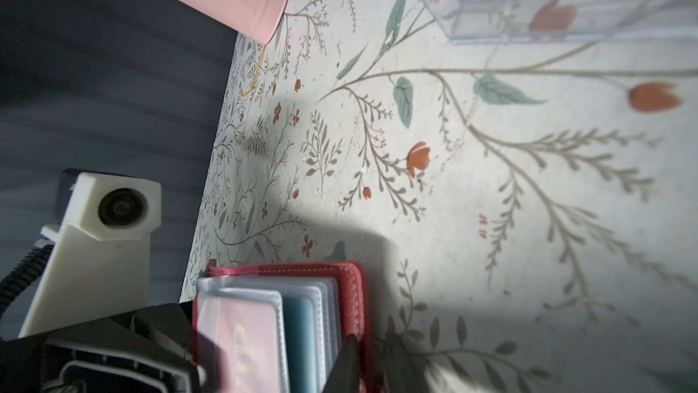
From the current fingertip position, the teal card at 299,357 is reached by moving 27 millimetres to the left, 1 millimetre down and 2 millimetres back.
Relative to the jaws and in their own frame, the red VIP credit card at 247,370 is 50 millimetres to the left, 15 millimetres down and 3 millimetres forward.
